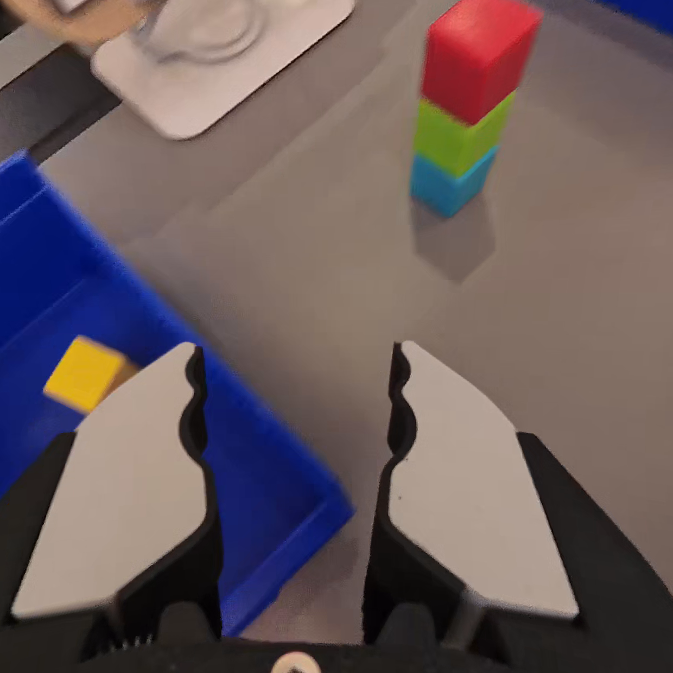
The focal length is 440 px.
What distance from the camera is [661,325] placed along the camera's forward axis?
0.311 m

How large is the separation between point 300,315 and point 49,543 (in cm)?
27.1

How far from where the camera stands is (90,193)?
0.385 metres

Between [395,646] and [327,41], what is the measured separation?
0.491m

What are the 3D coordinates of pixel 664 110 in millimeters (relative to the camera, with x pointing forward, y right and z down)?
(379, 247, -168)

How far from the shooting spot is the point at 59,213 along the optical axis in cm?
30.1

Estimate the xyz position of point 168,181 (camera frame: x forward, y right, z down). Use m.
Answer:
(0.385, -0.150, -0.131)

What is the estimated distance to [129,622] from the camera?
5.7 centimetres

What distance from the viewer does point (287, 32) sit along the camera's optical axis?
0.438 m

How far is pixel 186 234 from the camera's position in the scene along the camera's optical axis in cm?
36.2

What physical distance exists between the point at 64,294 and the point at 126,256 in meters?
0.058

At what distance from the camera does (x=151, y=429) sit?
0.087 meters

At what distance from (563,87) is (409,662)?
1.487ft

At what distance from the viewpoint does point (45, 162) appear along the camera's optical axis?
1.318 feet

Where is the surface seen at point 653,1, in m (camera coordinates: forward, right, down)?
(0.401, 0.246, -0.260)

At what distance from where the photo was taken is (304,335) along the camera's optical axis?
321mm
